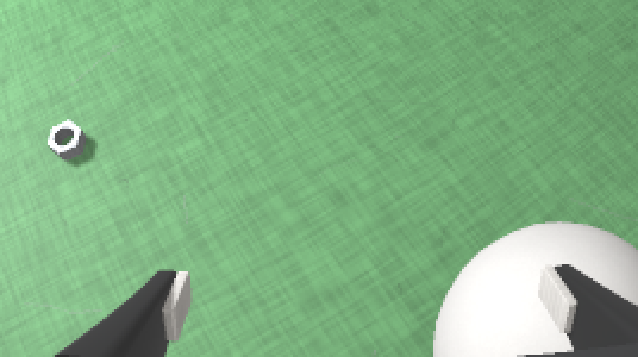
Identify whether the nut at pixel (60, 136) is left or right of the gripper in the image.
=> Left
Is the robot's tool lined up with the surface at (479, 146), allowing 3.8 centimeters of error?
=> No
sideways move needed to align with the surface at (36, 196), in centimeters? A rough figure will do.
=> 12 centimeters left
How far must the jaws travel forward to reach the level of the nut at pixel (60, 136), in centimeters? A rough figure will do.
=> 11 centimeters
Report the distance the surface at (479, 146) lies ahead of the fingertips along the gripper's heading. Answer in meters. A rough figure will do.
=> 0.10 meters
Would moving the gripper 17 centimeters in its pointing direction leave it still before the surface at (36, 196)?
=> No
